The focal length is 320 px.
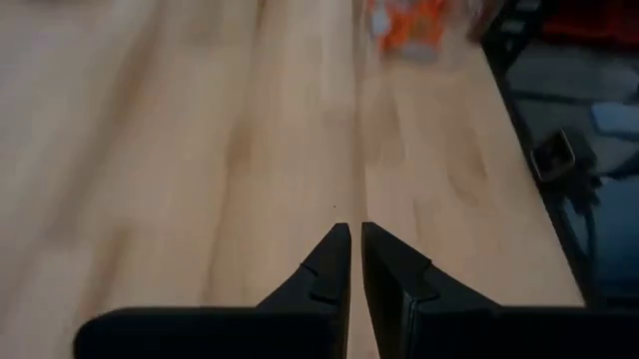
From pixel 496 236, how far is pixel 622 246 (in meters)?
0.137

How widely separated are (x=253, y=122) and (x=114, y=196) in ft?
0.501

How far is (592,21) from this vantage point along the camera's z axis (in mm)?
1542

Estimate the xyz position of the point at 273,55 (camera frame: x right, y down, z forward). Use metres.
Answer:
(-0.063, -0.165, 0.417)

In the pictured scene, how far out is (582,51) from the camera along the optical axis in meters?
1.653

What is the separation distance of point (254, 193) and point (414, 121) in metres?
0.209

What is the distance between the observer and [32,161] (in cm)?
30.1

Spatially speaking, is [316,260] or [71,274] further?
[71,274]

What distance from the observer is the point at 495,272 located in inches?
11.73

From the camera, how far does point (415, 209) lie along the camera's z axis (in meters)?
0.323

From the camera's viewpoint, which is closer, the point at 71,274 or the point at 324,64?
the point at 71,274

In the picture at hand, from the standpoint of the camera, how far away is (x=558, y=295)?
29.4 centimetres

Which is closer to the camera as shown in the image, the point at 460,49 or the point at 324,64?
the point at 324,64

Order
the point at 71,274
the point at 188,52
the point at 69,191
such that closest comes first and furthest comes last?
1. the point at 71,274
2. the point at 69,191
3. the point at 188,52

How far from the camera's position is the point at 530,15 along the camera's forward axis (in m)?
0.632

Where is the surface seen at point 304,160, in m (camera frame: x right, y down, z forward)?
(-0.018, -0.023, 0.338)

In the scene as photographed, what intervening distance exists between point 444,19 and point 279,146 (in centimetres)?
36.3

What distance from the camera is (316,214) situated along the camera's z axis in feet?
1.007

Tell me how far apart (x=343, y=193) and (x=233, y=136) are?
0.133 meters

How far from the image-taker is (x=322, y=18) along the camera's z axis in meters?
0.474

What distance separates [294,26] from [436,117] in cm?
23.7

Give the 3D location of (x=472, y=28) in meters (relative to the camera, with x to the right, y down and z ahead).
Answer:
(0.233, -0.238, 0.495)

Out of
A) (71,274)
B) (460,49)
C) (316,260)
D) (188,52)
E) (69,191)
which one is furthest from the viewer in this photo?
(460,49)
